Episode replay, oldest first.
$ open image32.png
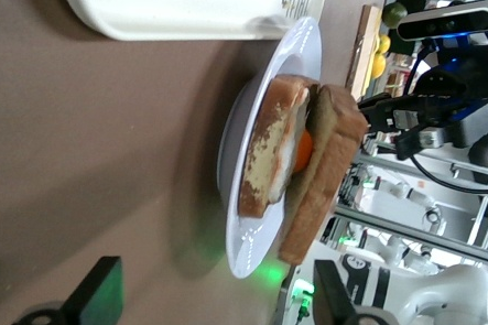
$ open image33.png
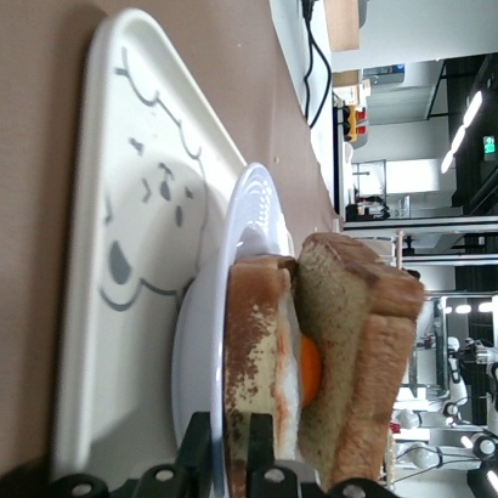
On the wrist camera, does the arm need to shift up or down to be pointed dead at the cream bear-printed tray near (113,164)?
up

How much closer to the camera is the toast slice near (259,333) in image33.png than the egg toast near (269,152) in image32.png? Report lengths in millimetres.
110 millimetres

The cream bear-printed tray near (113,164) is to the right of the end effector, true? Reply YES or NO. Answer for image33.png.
NO

